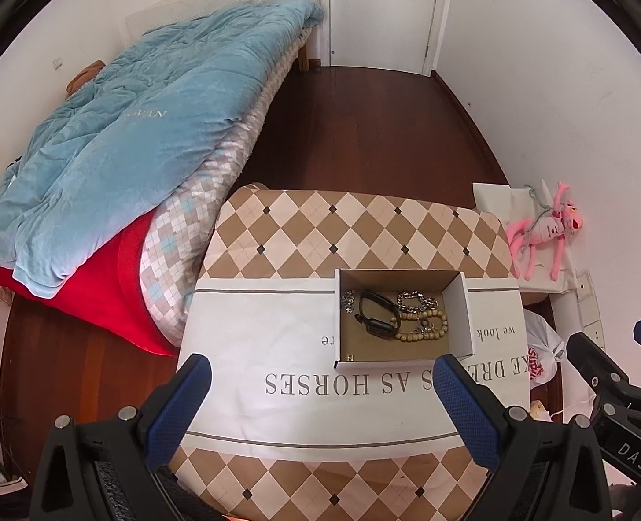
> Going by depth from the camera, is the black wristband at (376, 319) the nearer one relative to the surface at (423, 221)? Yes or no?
yes
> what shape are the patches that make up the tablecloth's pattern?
diamonds
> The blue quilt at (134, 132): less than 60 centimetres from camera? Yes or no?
yes
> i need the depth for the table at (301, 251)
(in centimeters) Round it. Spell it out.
forty-four centimetres
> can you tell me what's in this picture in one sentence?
a bedroom with a bed on the left and a table with a patterned cover in front, where an open box holds a black wristband and some bracelets, with dark gripper parts along the bottom edge.
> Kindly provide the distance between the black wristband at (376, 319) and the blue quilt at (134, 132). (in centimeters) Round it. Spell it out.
fifty-three centimetres
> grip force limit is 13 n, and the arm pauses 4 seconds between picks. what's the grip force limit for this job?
13 n
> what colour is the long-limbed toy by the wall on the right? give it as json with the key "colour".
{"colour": "pink"}
